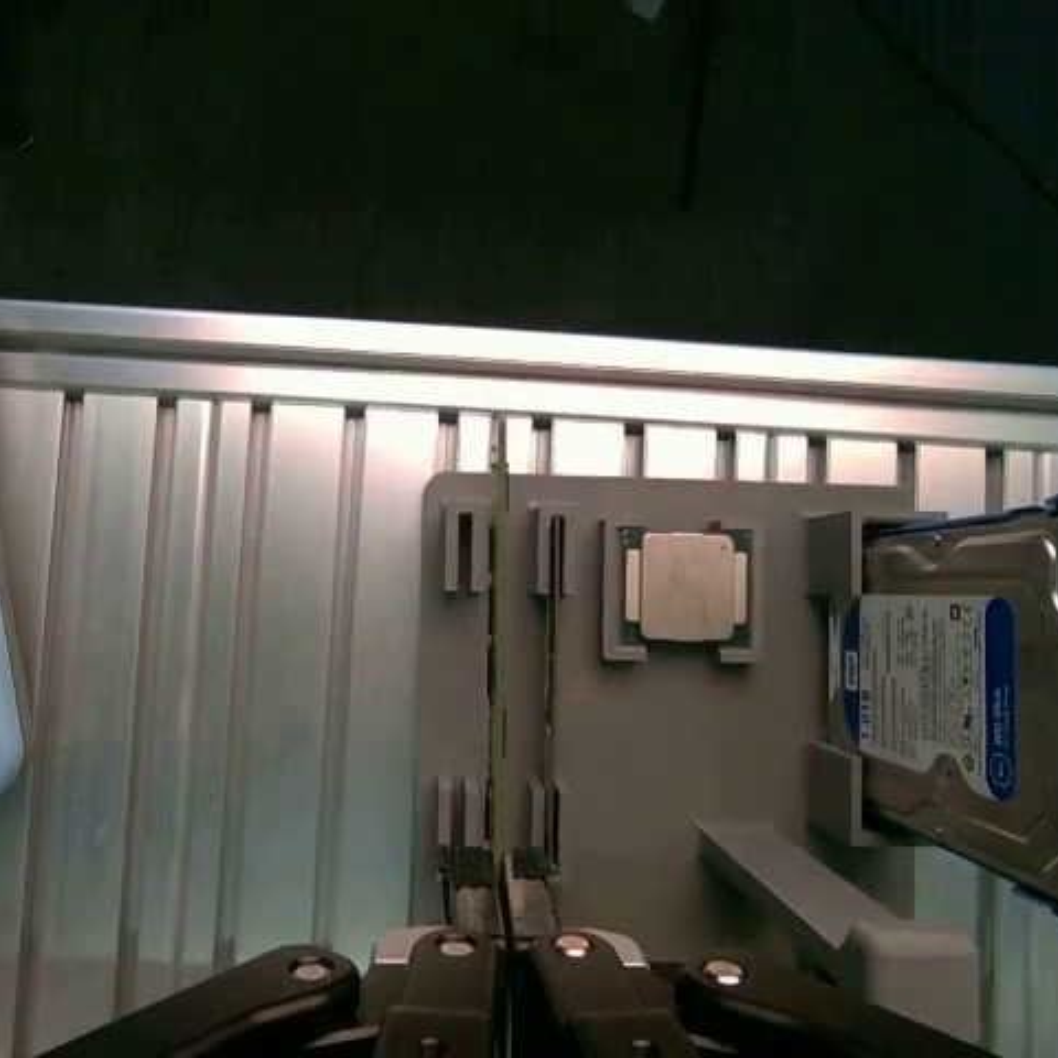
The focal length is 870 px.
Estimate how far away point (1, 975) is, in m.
0.348
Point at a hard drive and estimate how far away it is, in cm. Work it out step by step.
Pixel: (997, 704)
Edges: (993, 870), (997, 522)
Span in pixels = sqrt((997 - 993)^2 + (870 - 522)^2) = 348 px
Real span: about 10.1 cm
Depth = focal length * real span / span in pixels = 870 * 10.1 / 348 = 25.2 cm
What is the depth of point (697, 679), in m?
0.356
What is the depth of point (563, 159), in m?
1.266
